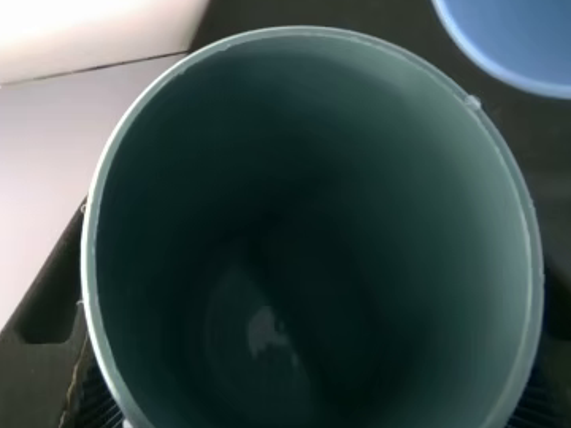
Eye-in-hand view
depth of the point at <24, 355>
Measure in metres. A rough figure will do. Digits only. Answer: 0.08
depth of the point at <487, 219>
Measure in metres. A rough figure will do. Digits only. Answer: 0.09
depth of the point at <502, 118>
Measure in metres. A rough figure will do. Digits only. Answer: 0.24
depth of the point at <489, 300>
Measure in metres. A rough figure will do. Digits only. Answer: 0.09
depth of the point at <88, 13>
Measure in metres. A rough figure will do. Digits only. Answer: 0.40
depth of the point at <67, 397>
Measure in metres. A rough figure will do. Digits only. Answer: 0.07
